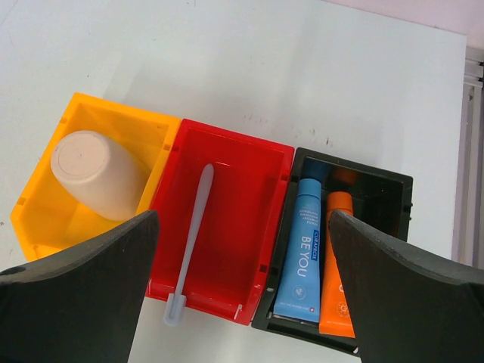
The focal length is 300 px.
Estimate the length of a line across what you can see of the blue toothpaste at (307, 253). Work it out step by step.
Physical span: about 14.0 cm
Opposite edges: (295, 317), (321, 189)
Span in pixels = sqrt((321 - 295)^2 + (317 - 189)^2) = 131 px
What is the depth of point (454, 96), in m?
0.418
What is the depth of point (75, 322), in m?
0.077
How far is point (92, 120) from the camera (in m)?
0.330
